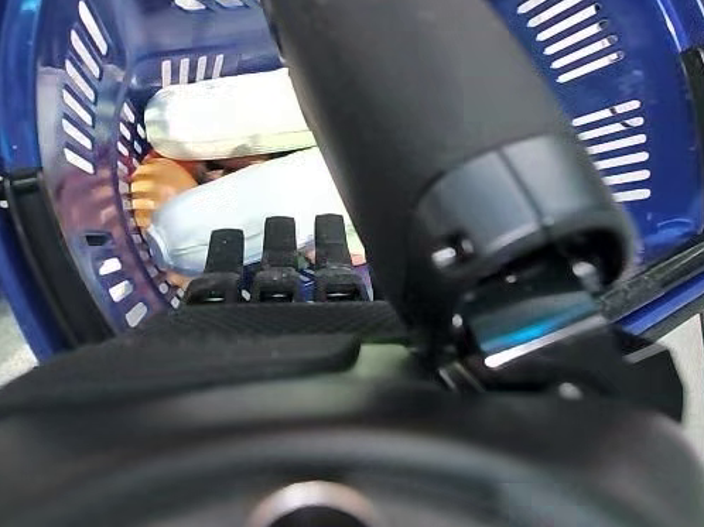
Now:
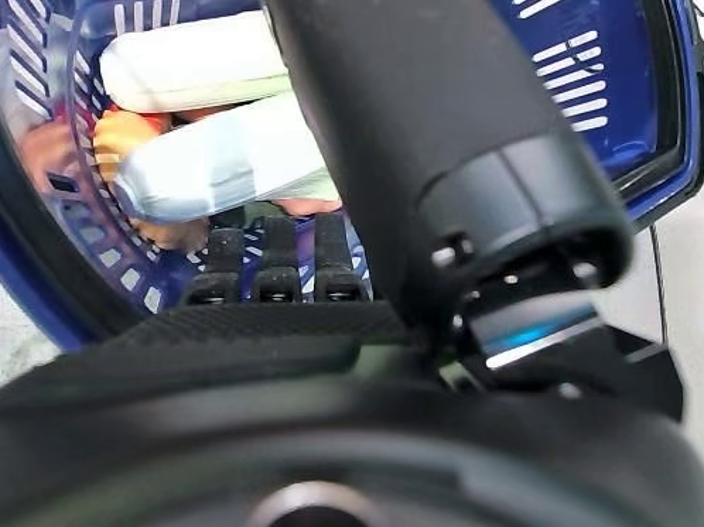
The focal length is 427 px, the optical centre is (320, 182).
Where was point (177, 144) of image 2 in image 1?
[210, 196]
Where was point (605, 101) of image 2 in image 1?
[648, 172]
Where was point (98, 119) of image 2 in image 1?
[137, 164]
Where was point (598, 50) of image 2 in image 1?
[641, 120]
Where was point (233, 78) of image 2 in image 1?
[269, 131]
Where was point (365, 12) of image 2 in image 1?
on the gripper
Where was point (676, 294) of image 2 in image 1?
out of view
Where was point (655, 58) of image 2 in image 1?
[701, 133]
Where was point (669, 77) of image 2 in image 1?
out of view
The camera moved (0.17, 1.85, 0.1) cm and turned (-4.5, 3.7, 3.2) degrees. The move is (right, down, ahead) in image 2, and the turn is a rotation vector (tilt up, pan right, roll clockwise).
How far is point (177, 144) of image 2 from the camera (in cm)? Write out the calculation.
Match in image 1: (210, 196)
Lens distortion: small
With the camera's turn undone = (210, 196) rotated by (4.5, -3.7, -3.2) degrees = (180, 169)
Shift in y = 169 − 144 = 25 px
Pixels from centre = 169 − 182 = -13 px
Depth = (focal length × move down − pixels from centre × move ahead) ÷ shift = (427 × 1.85 − (-13) × 0.1) ÷ 25 = (789.95 − (-1.3)) ÷ 25 = 791.25 ÷ 25 = 31.6 cm
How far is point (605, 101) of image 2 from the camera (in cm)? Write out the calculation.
Match in image 1: (648, 172)
Lens distortion: small
With the camera's turn undone = (648, 172) rotated by (4.5, -3.7, -3.2) degrees = (606, 123)
Shift in y = 123 − 101 = 22 px
Pixels from centre = 123 − 182 = -59 px
Depth = (focal length × move down − pixels from centre × move ahead) ÷ shift = (427 × 1.85 − (-59) × 0.1) ÷ 22 = (789.95 − (-5.9)) ÷ 22 = 795.85 ÷ 22 = 36.2 cm
